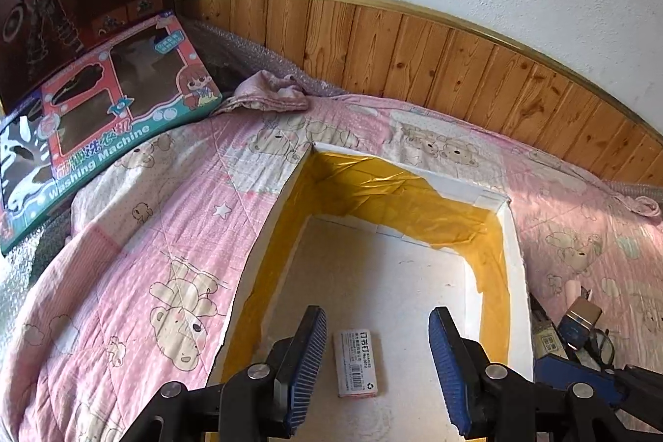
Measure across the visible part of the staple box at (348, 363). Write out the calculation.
True span ≈ 3.7 cm
Opposite edges: (335, 365), (374, 362)
Apparent span = sqrt((374 - 335)^2 + (365 - 362)^2) = 39 px
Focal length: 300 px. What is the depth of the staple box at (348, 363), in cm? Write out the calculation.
Depth = focal length * true span / apparent span = 300 * 3.7 / 39 = 28.5 cm
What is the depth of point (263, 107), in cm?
47.3
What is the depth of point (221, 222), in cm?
35.7
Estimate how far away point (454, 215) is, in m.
0.346
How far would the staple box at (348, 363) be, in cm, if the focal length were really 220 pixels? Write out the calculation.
Depth = focal length * true span / apparent span = 220 * 3.7 / 39 = 20.9 cm
